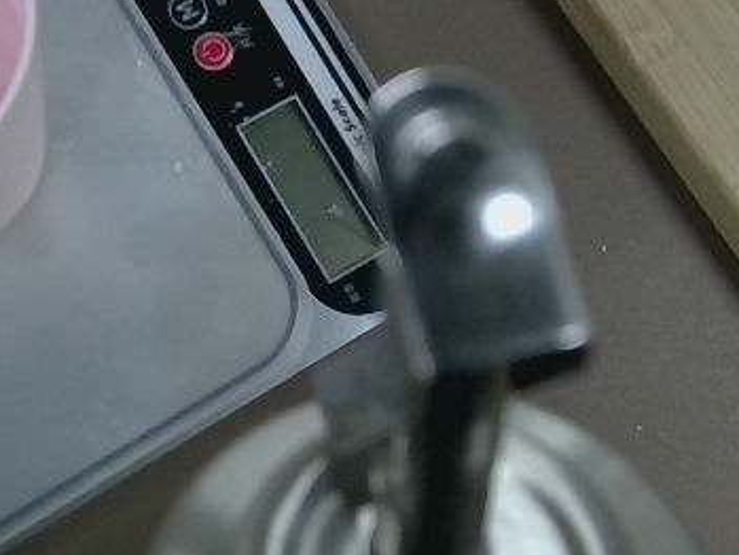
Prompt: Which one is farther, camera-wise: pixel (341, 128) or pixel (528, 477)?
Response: pixel (341, 128)

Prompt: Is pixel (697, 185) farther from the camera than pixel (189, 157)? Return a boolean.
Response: true

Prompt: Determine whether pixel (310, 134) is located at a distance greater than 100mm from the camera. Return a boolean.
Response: true

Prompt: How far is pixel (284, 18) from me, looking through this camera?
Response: around 295mm

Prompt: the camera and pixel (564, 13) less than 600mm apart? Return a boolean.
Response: true

